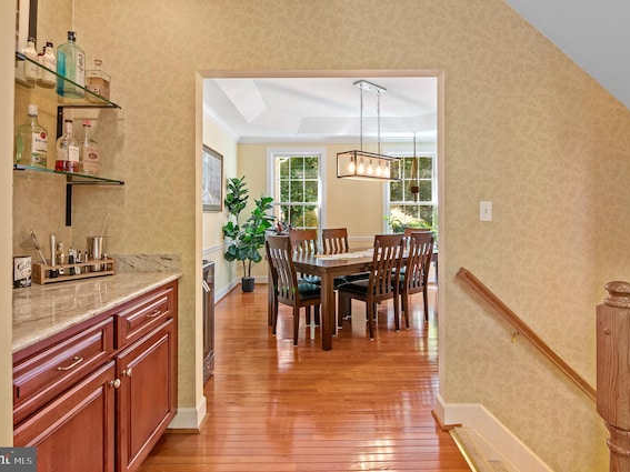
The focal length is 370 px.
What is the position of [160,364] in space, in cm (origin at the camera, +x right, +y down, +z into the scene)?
(-80, 67, 192)

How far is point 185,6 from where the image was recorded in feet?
6.96

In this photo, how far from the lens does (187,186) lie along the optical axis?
2.16m

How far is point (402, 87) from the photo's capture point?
14.5ft

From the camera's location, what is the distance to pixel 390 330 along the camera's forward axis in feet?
12.9

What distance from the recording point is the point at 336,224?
21.4 feet

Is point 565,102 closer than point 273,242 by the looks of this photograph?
Yes

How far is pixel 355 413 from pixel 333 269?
1.33 metres

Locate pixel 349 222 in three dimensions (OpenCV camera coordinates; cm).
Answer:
(61, -23, 654)

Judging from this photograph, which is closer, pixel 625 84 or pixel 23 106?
pixel 23 106

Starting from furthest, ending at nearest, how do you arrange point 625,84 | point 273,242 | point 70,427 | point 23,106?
1. point 273,242
2. point 625,84
3. point 23,106
4. point 70,427

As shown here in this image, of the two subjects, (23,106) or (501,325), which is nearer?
(23,106)

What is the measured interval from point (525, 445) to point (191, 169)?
2531mm

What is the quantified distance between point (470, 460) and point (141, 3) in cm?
303

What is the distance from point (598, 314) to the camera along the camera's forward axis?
1.01 meters

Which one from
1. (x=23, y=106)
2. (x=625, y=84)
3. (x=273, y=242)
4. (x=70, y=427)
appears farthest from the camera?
(x=273, y=242)

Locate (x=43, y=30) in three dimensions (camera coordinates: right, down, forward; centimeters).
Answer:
(-139, -105, 190)

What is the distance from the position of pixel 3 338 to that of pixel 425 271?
3.93 metres

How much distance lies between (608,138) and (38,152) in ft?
9.75

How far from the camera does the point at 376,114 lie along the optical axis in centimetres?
563

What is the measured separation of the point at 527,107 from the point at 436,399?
6.08ft

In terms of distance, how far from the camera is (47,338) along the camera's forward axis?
3.47 ft

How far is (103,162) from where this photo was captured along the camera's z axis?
215 centimetres
